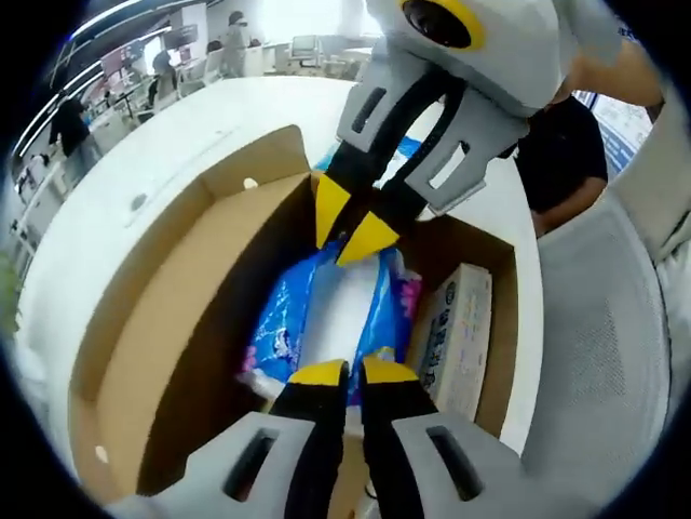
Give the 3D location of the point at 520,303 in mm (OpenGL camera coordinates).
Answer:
(190, -52, -205)

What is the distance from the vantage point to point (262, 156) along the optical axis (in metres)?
0.162

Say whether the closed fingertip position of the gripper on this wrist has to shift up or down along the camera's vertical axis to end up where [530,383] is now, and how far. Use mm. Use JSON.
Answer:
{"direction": "down", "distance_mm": 79}

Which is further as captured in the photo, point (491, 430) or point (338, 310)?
point (338, 310)

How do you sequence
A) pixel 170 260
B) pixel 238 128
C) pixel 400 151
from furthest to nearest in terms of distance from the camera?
pixel 238 128 → pixel 400 151 → pixel 170 260

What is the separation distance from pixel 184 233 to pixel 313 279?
6.64 inches

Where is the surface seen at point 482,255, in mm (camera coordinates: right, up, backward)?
(90, 1, -143)

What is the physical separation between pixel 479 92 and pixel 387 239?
0.087 m

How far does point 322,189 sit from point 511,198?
349 millimetres

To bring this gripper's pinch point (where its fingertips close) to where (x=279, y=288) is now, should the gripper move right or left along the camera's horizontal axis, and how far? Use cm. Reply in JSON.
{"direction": "left", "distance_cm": 4.4}

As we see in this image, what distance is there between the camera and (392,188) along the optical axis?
10.7cm

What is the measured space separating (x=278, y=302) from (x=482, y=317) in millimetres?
128

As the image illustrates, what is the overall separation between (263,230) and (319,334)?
0.068 meters

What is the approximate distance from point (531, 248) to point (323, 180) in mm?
306

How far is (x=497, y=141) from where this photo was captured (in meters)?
0.075

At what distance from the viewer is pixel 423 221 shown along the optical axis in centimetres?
14.4

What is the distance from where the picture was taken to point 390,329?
0.131 metres

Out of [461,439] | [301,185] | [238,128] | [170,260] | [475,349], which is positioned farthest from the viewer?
[238,128]

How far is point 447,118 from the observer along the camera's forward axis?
0.275 ft

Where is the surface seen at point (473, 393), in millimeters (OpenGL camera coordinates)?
(67, -76, -99)

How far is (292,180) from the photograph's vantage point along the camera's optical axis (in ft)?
0.495

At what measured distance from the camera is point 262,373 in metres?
0.113

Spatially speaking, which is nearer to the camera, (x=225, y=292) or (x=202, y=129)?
(x=225, y=292)

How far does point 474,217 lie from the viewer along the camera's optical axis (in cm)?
26.9

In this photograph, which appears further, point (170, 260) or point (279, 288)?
point (170, 260)

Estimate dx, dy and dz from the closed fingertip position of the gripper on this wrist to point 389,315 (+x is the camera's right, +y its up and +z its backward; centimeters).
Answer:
(2.4, 1.5, -1.1)

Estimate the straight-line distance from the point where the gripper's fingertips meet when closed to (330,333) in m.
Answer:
0.014
